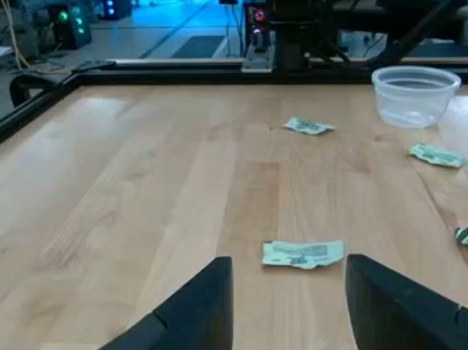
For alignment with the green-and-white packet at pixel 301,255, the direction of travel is right.
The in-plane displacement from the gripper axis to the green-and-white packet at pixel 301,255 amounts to 1 in to the right and 4 in down.
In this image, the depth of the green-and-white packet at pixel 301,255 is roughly 13 in.
